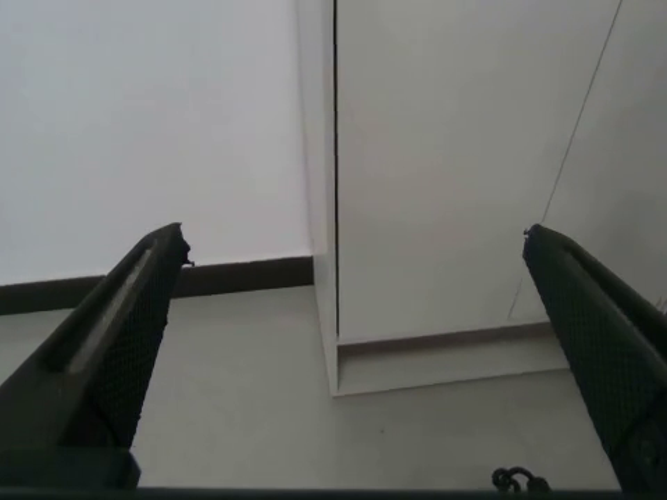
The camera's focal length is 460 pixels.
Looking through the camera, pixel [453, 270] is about 50.4 cm away.
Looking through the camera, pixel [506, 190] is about 44.7 cm away.
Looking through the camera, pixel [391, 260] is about 47.8 cm away.
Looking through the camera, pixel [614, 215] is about 49.0 cm away.
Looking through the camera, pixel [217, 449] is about 57.9 cm away.
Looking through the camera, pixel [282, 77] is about 58.1 cm away.
